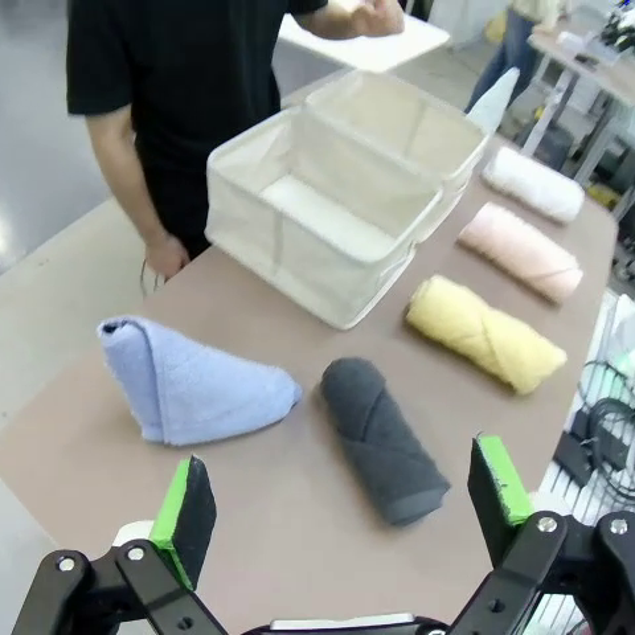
Question: Across, is the dark grey roll at (382, 438) bigger than 6.7 inches?
Answer: No

Question: How far back from the lens is the dark grey roll at (382, 438)?
Answer: 20 inches

Question: Tell me the distance from the viewpoint to the blue cone at (193, 382).
Answer: 18 inches

